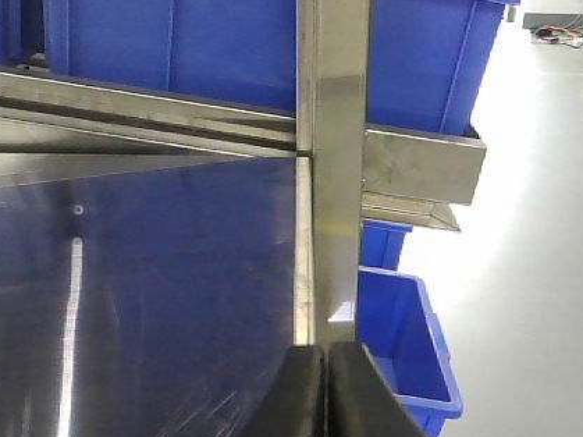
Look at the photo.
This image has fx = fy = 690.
<question>I'd like to know which is nearer the camera: the point at (67, 344) or the point at (48, 50). Answer in a sentence.</question>
<answer>Between the point at (67, 344) and the point at (48, 50), the one closer to the camera is the point at (67, 344).</answer>
<question>Between the point at (34, 89) and the point at (406, 436), which is nearer the lens? Answer in a sentence.</question>
<answer>Comparing how far the point at (406, 436) and the point at (34, 89) are from the camera, the nearer is the point at (406, 436).</answer>
<question>distance from camera to the point at (317, 209)? [cm] Answer in a sentence.</question>
<answer>Along the camera's viewing axis, the point at (317, 209) is 67.4 centimeters out.</answer>
<question>Could you work out the distance between the point at (34, 89) and the point at (48, 50)? [cm] Answer in a sentence.</question>
<answer>The actual distance between the point at (34, 89) and the point at (48, 50) is close to 6.4 centimeters.</answer>
<question>is the point at (397, 368) further away than 200 centimeters from cam
(Y/N)</question>
<answer>N</answer>
